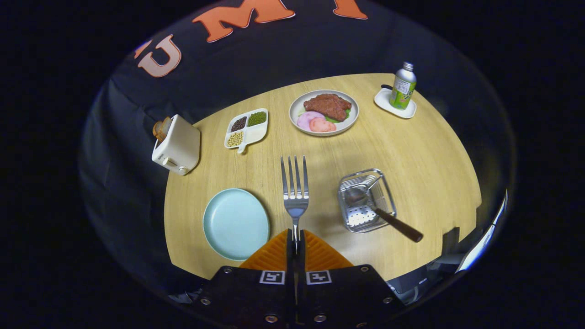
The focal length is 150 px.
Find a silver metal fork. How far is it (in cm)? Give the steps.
Location: (295, 201)
Endpoints: (284, 205), (308, 203)
Size in pixels = √((308 − 284)² + (205 − 203)²) = 24 px
True size ≈ 2.3 cm
Depth = focal length × true size / size in pixels = 150 × 2.3 / 24 = 14.4 cm
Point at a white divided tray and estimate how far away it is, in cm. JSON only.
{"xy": [254, 133], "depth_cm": 43.3}
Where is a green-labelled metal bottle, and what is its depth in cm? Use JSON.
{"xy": [405, 81], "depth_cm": 23.0}
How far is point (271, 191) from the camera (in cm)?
35.1
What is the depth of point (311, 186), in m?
0.329
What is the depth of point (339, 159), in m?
0.335
